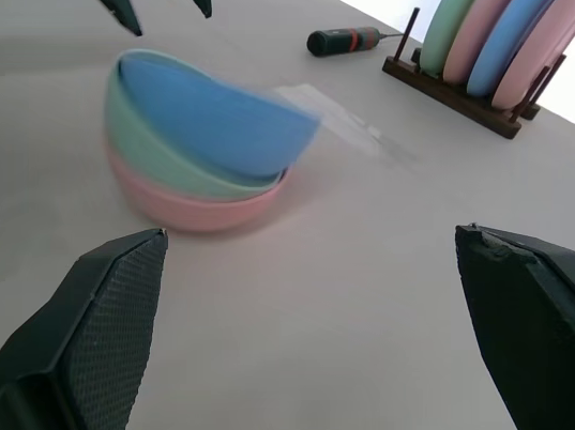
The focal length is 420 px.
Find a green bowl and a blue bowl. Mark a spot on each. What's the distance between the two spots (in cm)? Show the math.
Green bowl: pixel (150, 148), depth ≈ 25.3 cm
Blue bowl: pixel (214, 121), depth ≈ 24.8 cm
Gap across the image ≈ 4.2 cm
Depth gap = 25.3 − 24.8 = 0.5 cm
Total distance = √(gap across the image² + depth gap²) = √(4.2² + 0.5²) = 4.2 cm
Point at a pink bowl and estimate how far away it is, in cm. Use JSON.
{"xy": [195, 212], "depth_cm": 27.9}
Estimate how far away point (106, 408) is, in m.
0.07
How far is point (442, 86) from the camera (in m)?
0.61
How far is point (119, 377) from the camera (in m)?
0.07
